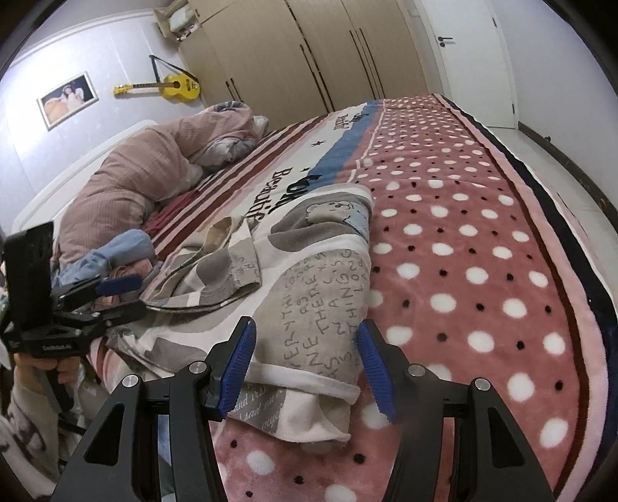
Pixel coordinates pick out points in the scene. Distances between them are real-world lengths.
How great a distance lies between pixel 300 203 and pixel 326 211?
0.132ft

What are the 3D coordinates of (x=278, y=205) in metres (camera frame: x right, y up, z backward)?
(-0.044, 0.102, -0.414)

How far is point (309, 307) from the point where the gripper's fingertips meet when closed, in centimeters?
1.2

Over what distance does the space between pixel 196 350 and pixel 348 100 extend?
210.8 centimetres

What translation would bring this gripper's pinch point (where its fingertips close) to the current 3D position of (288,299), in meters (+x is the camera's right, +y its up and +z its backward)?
(-0.010, 0.014, -0.015)

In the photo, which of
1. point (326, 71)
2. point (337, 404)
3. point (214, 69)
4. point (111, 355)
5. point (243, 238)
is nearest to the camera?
point (337, 404)

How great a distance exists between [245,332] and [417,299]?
5.18 inches

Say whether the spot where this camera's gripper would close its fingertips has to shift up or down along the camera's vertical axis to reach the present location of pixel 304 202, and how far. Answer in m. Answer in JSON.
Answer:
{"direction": "up", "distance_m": 0.094}

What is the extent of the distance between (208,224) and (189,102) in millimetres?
2353

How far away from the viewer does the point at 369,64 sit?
1.335 m

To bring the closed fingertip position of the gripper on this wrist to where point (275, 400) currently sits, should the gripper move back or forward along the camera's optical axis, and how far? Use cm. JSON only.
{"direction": "back", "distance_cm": 2.5}

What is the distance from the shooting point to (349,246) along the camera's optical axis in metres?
0.160

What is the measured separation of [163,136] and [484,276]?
1.064 metres

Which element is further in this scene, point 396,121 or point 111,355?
point 396,121

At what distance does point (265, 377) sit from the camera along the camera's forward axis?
0.110 meters

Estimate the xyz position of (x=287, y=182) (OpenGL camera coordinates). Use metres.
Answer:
(-0.033, 0.172, -0.485)

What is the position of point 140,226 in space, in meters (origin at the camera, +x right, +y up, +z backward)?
(-0.632, 0.140, -0.761)

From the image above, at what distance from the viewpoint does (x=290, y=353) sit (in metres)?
0.116

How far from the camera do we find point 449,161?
306 mm

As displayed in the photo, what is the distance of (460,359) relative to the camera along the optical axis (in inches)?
4.65

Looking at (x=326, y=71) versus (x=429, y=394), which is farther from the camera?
(x=326, y=71)

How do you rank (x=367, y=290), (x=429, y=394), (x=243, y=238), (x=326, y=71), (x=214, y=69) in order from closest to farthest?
(x=429, y=394) → (x=367, y=290) → (x=243, y=238) → (x=326, y=71) → (x=214, y=69)

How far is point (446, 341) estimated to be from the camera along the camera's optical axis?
13.2 cm

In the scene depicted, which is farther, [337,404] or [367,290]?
[367,290]

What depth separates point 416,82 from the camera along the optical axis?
1.310 m

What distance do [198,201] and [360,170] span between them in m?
0.546

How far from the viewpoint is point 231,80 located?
1738 millimetres
